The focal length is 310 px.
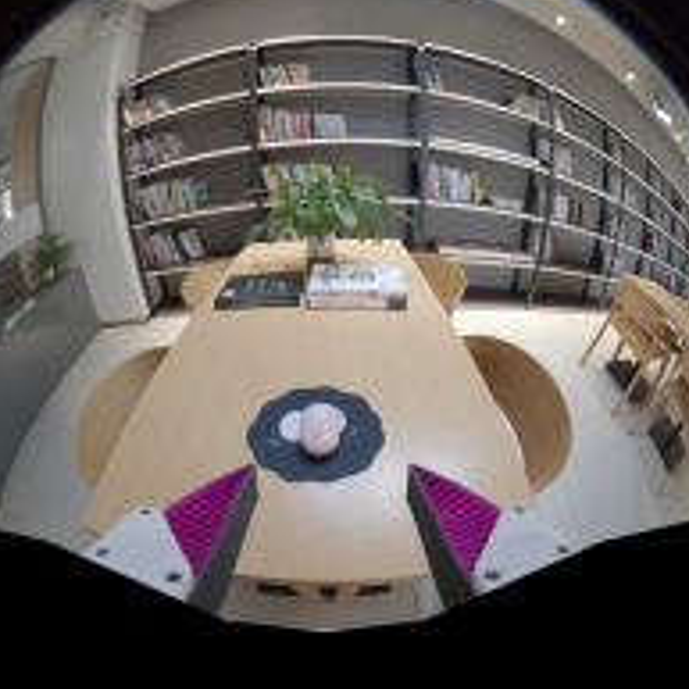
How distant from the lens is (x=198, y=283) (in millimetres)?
1133

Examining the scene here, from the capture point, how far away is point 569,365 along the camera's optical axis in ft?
6.054

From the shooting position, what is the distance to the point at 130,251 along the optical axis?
6.597 ft

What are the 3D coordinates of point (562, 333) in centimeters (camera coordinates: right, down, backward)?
(187.3, -9.8, -219.0)

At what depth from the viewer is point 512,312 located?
2.449 meters

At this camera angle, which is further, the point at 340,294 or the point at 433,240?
the point at 433,240

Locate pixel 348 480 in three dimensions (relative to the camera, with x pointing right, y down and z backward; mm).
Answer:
(7, 195, -422)

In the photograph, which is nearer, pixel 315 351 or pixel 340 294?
pixel 315 351

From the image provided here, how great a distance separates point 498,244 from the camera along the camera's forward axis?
244.9 centimetres

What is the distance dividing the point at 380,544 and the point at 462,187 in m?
2.370

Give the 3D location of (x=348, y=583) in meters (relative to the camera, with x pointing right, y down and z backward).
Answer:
(0.010, 0.300, -0.307)

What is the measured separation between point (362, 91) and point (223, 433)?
7.632 ft

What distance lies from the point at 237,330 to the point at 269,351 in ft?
0.450

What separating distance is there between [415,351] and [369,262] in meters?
0.562

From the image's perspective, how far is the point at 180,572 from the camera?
2.46 inches

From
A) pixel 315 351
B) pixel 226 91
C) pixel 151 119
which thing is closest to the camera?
pixel 315 351

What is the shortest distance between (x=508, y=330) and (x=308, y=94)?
232.4 centimetres

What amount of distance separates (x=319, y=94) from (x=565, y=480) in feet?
9.224

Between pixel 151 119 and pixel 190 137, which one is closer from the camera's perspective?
pixel 151 119

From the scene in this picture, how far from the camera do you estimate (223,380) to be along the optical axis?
1.955ft

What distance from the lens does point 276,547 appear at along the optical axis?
1.082 feet

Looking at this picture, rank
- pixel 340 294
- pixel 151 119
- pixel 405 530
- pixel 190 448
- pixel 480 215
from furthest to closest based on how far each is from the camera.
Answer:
1. pixel 480 215
2. pixel 151 119
3. pixel 340 294
4. pixel 190 448
5. pixel 405 530

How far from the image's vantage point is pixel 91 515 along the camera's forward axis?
0.308 meters
